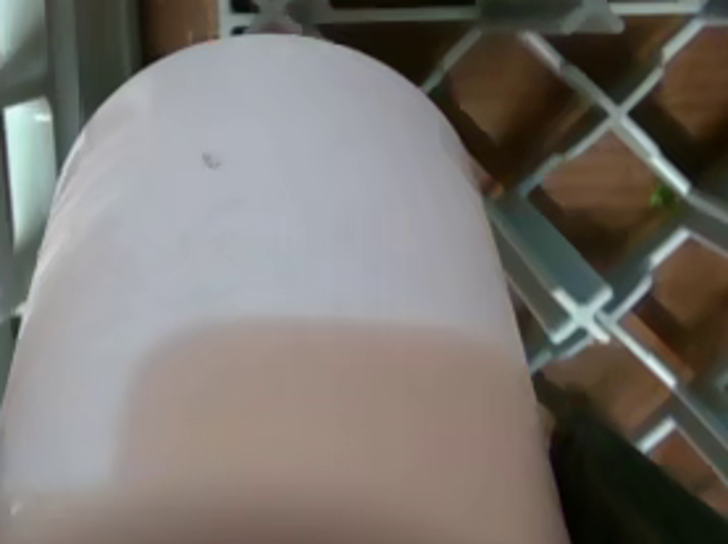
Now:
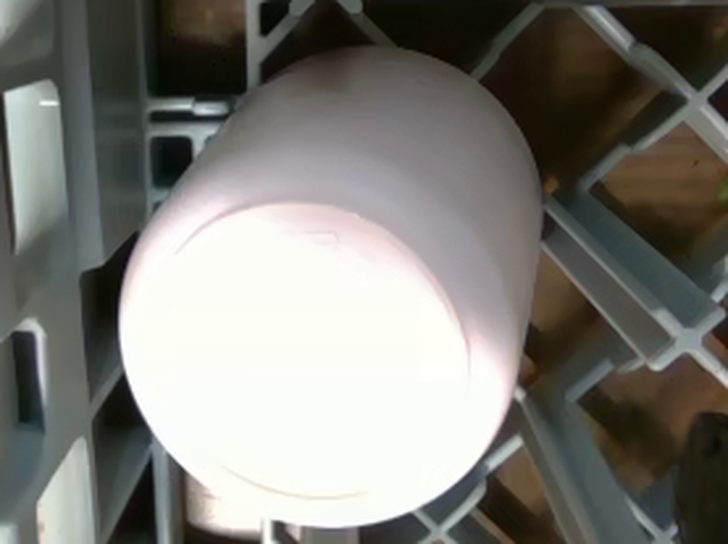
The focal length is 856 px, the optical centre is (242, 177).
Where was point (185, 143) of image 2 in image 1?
hidden
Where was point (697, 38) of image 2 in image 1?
[623, 58]
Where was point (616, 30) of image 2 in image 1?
[548, 51]
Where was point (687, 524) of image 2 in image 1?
on the gripper
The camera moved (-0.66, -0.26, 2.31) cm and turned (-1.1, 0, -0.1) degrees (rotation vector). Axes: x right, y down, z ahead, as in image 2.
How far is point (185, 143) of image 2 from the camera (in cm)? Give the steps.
Same point in image 1: hidden, so can't triangulate
Depth: about 20.6 cm
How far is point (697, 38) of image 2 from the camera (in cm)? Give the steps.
Same point in image 1: (623, 58)
Lens distortion: small
Corrected for the turn = (623, 58) rotated by (1.1, 0, 0.1) degrees = (624, 42)
Disparity in x = 624 - 697 = -73 px
Pixels from centre = 624 - 242 = 382 px
Depth = (focal length * move right - pixels from centre * move ahead) / disparity = (856 * (-0.66) - 382 * 2.31) / (-73) = (-564.96 - 882.42) / (-73) = -1447.38 / (-73) = 19.8 cm
